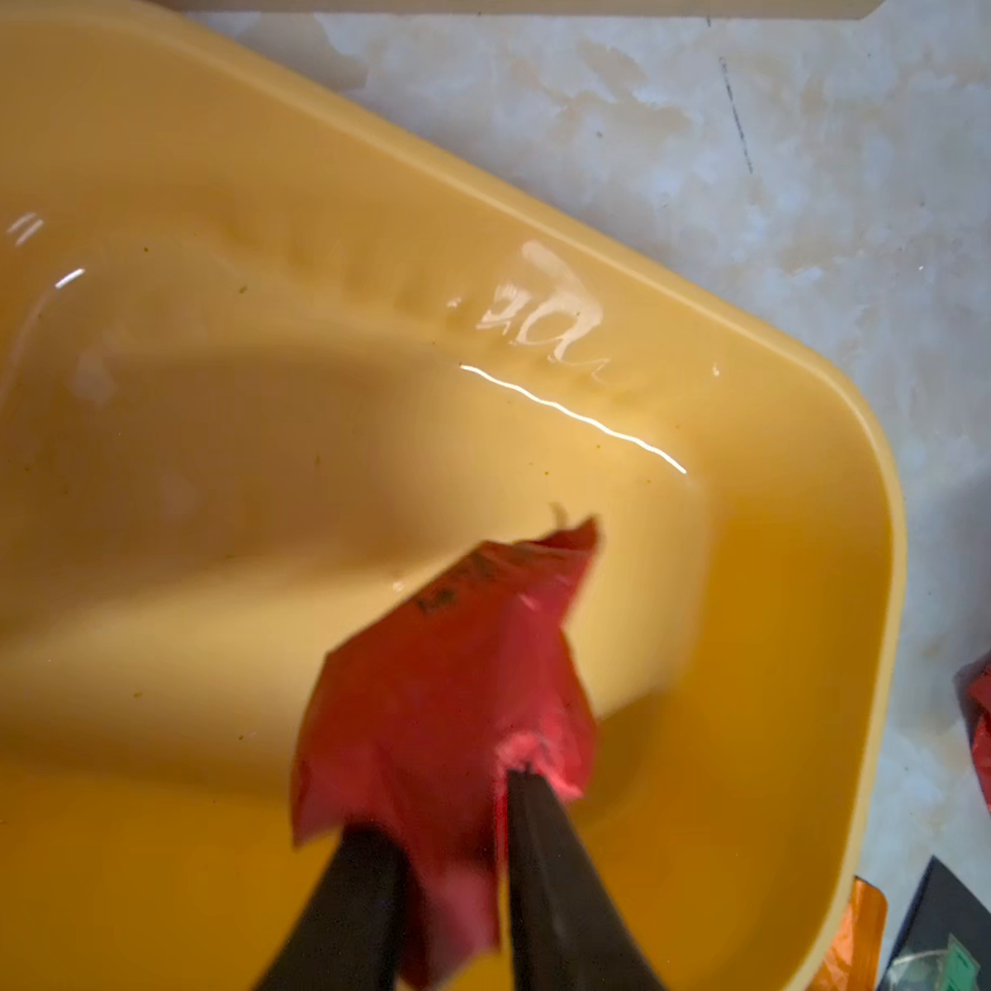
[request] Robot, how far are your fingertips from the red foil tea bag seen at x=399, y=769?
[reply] Roughly 29 mm.
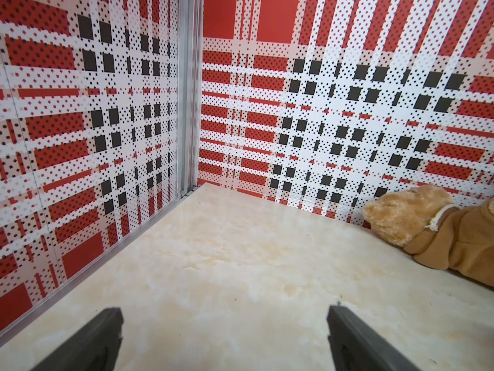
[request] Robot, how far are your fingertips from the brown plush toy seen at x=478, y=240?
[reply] Roughly 413 mm.
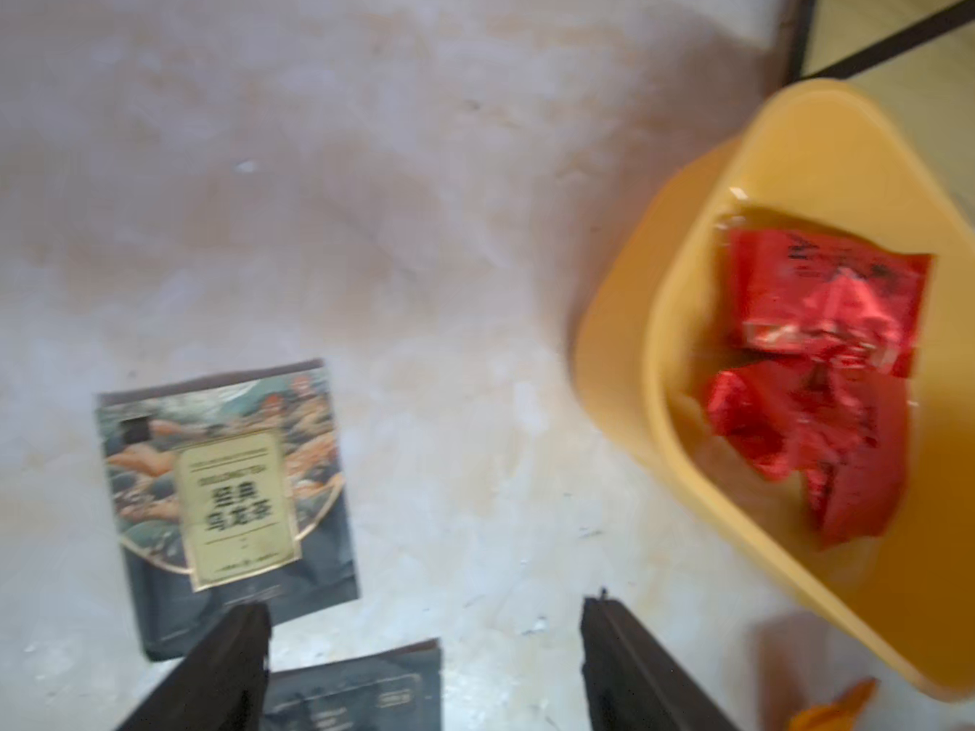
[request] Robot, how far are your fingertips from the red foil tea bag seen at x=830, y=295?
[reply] Roughly 244 mm.
